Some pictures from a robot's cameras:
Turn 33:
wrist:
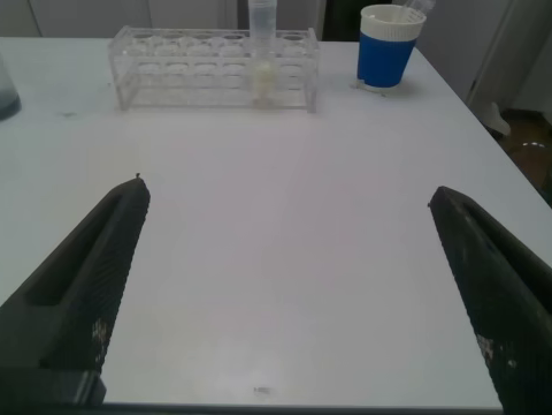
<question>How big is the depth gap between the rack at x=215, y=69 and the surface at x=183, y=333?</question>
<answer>The offset in depth of the rack at x=215, y=69 relative to the surface at x=183, y=333 is 0.211 metres.</answer>
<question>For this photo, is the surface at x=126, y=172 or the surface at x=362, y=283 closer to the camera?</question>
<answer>Looking at the surface at x=126, y=172 and the surface at x=362, y=283, the camera sits closer to the surface at x=362, y=283.</answer>
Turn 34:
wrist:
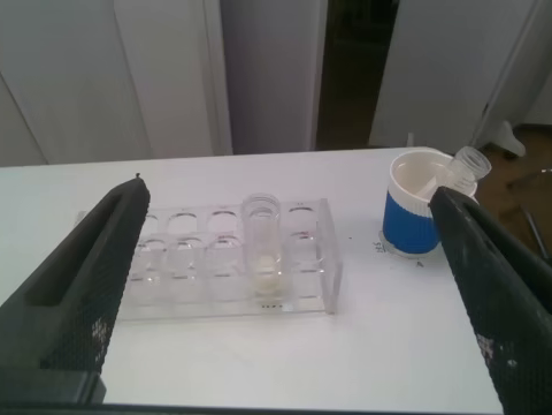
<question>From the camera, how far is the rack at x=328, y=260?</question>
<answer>The rack at x=328, y=260 lies at roughly 0.316 metres from the camera.</answer>
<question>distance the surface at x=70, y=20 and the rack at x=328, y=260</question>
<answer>The segment joining the surface at x=70, y=20 and the rack at x=328, y=260 has a length of 1.075 metres.</answer>
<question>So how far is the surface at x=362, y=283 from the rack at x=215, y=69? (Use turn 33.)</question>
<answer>Taking depth into account, the surface at x=362, y=283 and the rack at x=215, y=69 are 0.312 metres apart.</answer>
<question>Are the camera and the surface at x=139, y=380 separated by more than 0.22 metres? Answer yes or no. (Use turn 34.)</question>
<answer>Yes.</answer>
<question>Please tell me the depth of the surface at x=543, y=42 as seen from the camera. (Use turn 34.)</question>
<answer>The estimated depth of the surface at x=543, y=42 from the camera is 1.366 metres.</answer>
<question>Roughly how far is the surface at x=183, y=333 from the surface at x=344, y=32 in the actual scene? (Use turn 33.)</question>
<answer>The estimated distance from the surface at x=344, y=32 to the surface at x=183, y=333 is 2.831 metres.</answer>
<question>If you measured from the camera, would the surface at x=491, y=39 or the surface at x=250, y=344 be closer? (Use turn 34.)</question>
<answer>The surface at x=491, y=39 and the surface at x=250, y=344 differ in depth, and the closer of them is the surface at x=250, y=344.</answer>
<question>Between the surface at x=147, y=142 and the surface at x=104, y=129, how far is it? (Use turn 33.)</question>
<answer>The Euclidean distance from the surface at x=104, y=129 to the surface at x=147, y=142 measures 0.061 metres.</answer>
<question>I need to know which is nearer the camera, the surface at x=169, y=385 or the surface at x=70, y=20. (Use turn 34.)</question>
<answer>Measured from the camera, the closer of the surface at x=169, y=385 and the surface at x=70, y=20 is the surface at x=169, y=385.</answer>
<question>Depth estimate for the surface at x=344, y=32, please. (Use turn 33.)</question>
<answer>The picture puts the surface at x=344, y=32 at a depth of 2.678 metres.</answer>
